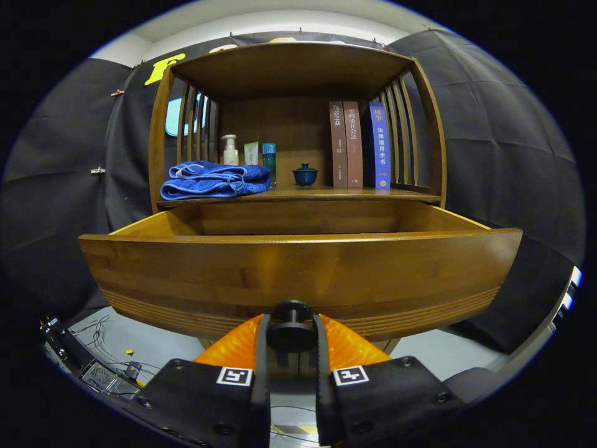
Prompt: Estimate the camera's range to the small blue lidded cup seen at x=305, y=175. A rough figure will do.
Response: 0.52 m.

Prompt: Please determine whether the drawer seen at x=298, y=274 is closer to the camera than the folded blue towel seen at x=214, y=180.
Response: Yes.

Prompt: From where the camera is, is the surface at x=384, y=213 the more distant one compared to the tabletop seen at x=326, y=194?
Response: Yes.

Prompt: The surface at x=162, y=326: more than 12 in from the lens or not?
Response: No.

